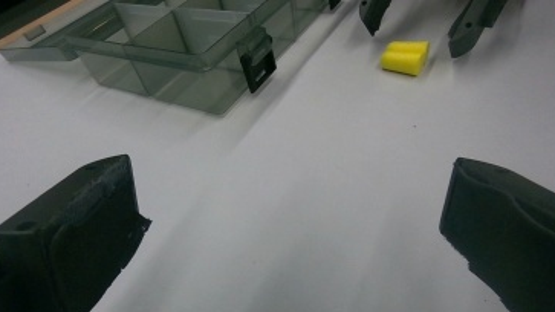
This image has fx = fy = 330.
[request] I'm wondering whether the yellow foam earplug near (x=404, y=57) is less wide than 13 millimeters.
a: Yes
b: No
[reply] b
